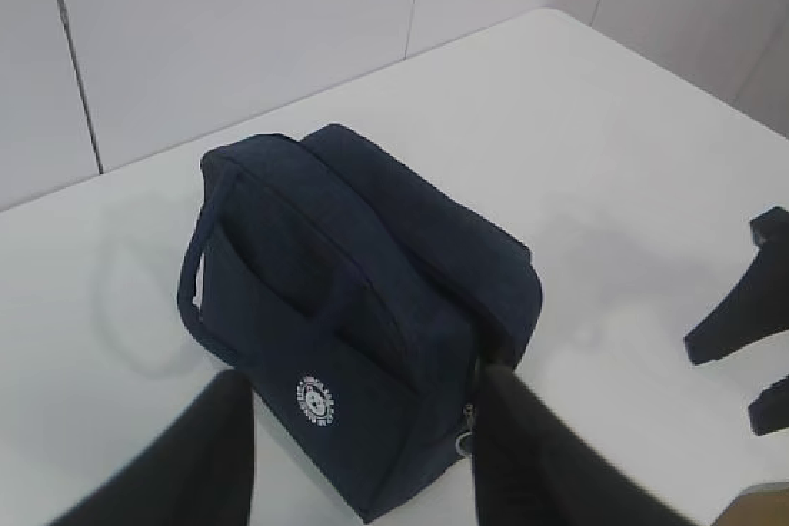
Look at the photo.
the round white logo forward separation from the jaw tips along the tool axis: 271 mm
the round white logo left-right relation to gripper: Left
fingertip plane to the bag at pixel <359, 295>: 244 mm
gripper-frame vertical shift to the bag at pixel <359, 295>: Down 96 mm
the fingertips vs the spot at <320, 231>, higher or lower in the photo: Lower
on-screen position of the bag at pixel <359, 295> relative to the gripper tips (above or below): Above
